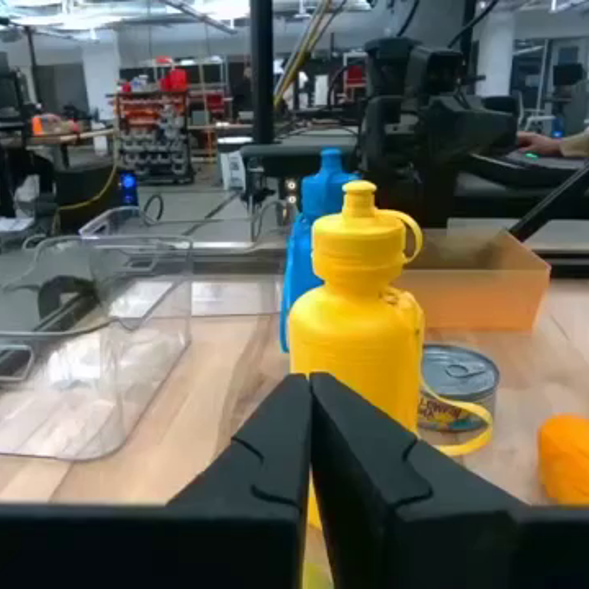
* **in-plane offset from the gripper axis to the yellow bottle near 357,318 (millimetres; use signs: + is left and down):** (-36, 42)
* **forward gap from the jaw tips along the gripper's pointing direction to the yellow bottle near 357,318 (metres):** 0.15
